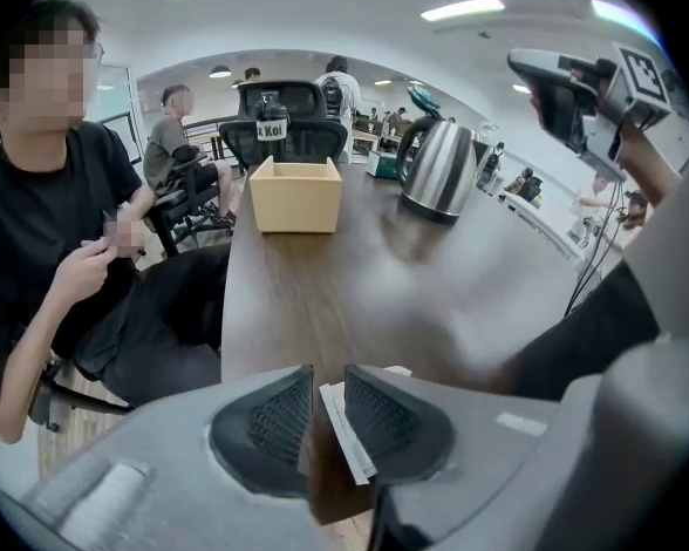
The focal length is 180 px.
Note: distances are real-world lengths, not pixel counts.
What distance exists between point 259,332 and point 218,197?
1.508 meters

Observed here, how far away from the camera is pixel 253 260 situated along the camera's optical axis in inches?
8.34

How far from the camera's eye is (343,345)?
155mm

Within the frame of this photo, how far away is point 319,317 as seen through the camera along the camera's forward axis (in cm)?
17.1

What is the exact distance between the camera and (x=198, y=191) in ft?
3.136

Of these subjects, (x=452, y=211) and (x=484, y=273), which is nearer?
(x=484, y=273)

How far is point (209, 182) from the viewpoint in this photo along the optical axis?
990 mm

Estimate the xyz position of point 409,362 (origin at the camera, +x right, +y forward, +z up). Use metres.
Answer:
(0.061, 0.150, -0.081)

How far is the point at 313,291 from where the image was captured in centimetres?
19.2

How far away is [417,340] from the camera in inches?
6.57

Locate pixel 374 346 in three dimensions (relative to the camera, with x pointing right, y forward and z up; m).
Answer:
(0.028, 0.158, -0.066)

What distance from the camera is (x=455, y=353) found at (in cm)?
16.0

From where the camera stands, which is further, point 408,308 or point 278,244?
point 278,244

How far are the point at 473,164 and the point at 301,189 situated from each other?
35.3 centimetres

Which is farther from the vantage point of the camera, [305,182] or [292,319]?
[305,182]

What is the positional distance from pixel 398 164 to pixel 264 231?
38.8 cm

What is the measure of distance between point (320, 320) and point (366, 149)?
16.364 ft

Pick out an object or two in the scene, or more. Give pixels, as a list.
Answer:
- flat white tea bag (347, 434)
